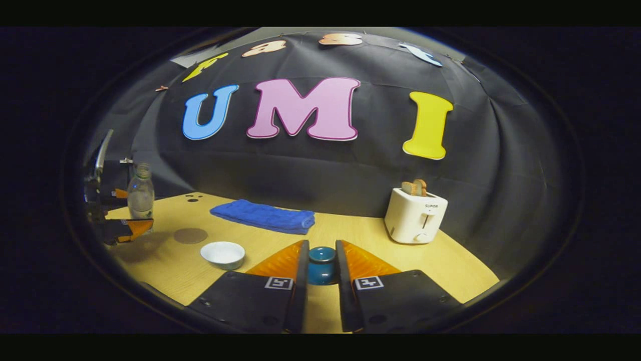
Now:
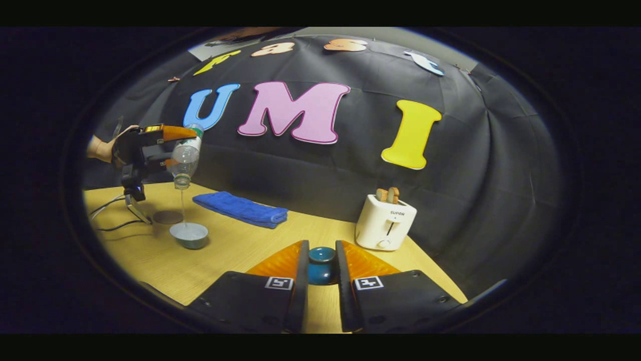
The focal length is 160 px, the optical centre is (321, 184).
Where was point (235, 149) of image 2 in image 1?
[247, 154]
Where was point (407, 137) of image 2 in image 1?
[425, 128]
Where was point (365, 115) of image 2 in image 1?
[380, 108]
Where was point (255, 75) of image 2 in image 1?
[253, 74]
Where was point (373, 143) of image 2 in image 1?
[393, 136]
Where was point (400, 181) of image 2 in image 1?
[423, 172]
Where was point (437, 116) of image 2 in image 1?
[449, 106]
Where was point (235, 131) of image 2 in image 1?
[243, 134]
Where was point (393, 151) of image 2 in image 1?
[414, 143]
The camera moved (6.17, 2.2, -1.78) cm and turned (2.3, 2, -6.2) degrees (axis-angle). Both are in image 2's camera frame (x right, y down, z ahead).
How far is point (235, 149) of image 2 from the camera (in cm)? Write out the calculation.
Match in image 1: (247, 154)
Lens distortion: too large to triangulate
Depth ≈ 57.2 cm
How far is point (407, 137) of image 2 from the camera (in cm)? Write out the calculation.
Match in image 1: (425, 128)
Lens distortion: too large to triangulate
Depth ≈ 47.5 cm
